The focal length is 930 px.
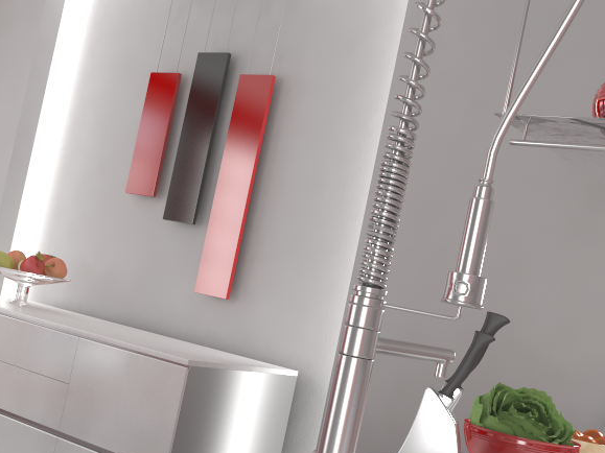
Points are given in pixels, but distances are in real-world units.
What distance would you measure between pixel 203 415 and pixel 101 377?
1.46 ft

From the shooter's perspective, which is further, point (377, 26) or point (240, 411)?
point (377, 26)

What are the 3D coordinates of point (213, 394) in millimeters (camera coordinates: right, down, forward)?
(-320, 606, 3351)

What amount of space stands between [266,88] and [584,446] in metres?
2.41

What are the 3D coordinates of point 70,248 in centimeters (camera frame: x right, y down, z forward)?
(-118, 12, 486)

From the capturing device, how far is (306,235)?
12.8 feet

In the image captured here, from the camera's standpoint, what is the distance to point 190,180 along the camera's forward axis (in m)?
4.32

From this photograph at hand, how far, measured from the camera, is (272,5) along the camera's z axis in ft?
14.1

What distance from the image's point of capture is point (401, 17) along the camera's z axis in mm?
3813

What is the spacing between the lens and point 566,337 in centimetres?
288

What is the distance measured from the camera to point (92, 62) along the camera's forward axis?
5038 millimetres

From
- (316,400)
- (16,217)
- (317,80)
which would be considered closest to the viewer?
(316,400)

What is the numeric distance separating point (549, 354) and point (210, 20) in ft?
7.85

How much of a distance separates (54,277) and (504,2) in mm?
2390

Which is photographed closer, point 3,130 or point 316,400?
point 316,400

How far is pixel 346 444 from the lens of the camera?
0.99 metres

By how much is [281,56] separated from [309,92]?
0.84 feet

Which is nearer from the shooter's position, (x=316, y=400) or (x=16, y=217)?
(x=316, y=400)

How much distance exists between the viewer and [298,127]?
13.3 ft

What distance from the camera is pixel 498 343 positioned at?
302 centimetres

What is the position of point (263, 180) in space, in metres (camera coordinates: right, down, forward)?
(-0.17, -0.20, 4.12)

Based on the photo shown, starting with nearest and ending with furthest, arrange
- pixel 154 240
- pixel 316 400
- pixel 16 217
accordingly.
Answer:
pixel 316 400 → pixel 154 240 → pixel 16 217

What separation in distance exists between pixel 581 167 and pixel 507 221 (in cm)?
84
